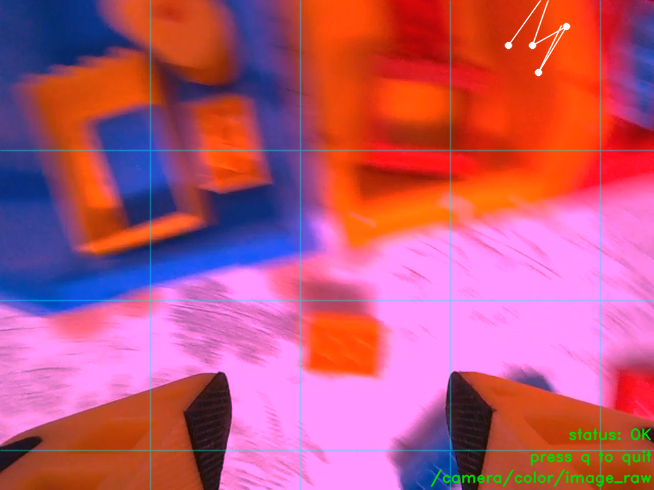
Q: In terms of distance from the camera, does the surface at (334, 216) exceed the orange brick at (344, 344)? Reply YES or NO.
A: NO.
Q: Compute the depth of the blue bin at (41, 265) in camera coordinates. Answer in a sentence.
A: It's about 0.196 m away.
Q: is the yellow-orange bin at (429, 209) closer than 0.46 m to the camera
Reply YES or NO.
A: YES.
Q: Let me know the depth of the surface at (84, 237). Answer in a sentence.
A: The depth is 0.222 m.
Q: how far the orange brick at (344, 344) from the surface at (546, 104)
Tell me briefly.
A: Approximately 0.163 m.
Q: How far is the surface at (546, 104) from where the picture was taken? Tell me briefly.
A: Close to 0.190 m.
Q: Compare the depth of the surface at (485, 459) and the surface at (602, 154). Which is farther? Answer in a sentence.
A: The farther one is the surface at (602, 154).
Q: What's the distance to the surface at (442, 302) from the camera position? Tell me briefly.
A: Estimated at 0.257 m.
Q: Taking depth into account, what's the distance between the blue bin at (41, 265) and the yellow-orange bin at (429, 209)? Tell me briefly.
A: roughly 0.199 m
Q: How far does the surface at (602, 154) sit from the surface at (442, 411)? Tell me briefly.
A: Close to 0.184 m.
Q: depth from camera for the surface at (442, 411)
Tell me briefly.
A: 0.265 m or so.
